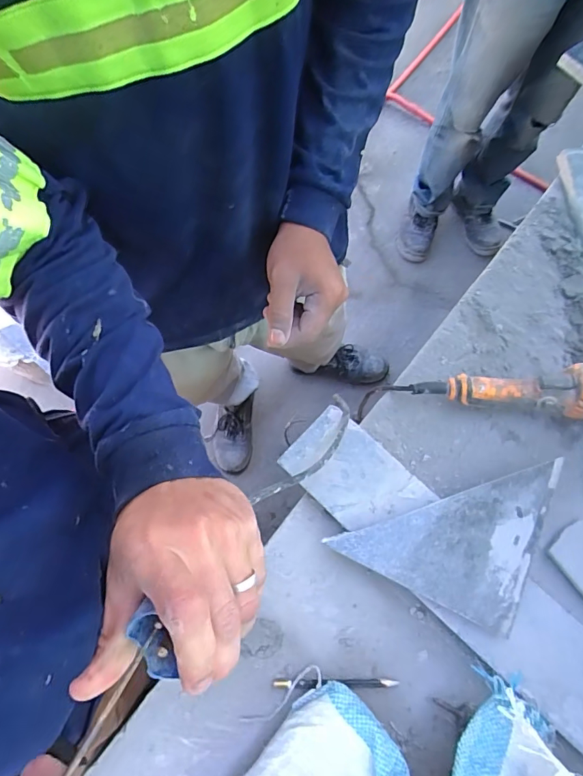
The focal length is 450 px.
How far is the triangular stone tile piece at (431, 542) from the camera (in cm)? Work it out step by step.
Edges: (325, 544), (562, 459)
Physical size: about 25.7 cm
Size in the image = sqrt((562 - 325)^2 + (544 - 459)^2) = 252 px
Distance from the camera = focal length * physical size / size in the image = 450 * 25.7 / 252 = 45.9 cm
